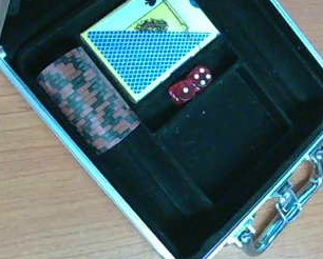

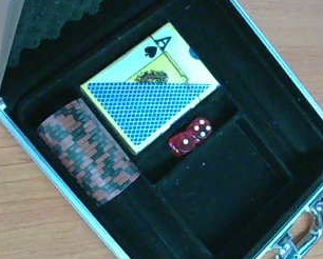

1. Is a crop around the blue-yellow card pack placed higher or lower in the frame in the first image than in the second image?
higher
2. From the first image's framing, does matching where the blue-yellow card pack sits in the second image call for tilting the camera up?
yes
